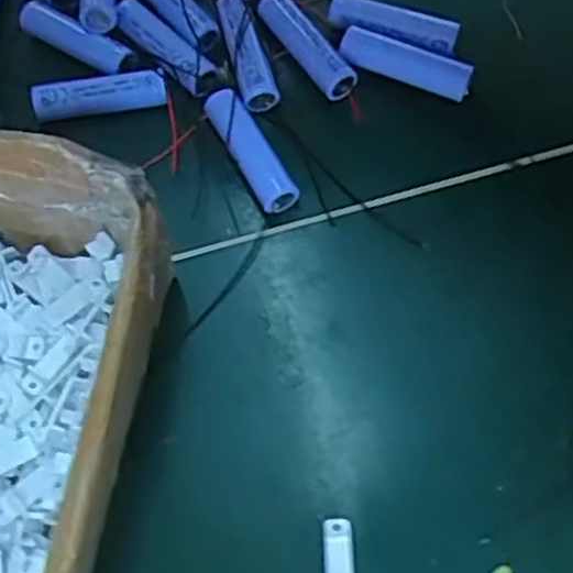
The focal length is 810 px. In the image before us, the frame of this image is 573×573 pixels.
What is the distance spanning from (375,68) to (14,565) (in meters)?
0.270

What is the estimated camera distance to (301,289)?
365 mm

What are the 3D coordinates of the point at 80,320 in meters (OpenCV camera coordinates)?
(-0.083, 0.014, 0.331)

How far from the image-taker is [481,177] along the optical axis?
14.97 inches

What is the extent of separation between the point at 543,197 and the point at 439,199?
0.048 metres

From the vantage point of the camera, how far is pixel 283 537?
0.329 metres

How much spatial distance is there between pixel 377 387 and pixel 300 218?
8.6 centimetres

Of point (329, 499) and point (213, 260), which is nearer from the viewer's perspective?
point (329, 499)

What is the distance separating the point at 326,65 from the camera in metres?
0.387

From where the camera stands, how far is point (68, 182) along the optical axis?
30.8 cm

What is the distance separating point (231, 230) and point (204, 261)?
20 millimetres

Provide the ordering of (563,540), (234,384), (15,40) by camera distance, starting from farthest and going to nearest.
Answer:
(15,40)
(234,384)
(563,540)

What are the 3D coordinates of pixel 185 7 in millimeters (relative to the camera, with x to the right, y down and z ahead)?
(-52, -143, 408)

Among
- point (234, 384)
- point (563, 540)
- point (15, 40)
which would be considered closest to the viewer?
point (563, 540)

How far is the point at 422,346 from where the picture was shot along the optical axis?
355 mm

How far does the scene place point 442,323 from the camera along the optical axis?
0.359 meters

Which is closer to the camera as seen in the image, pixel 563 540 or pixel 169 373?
pixel 563 540

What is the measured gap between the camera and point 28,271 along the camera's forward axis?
1.139 feet

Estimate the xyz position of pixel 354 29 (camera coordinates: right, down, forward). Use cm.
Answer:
(3.4, -12.7, 39.4)

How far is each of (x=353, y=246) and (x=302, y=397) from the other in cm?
7.3

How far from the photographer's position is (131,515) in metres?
0.335

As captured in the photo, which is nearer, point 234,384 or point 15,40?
point 234,384

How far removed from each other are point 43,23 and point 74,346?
0.181 m
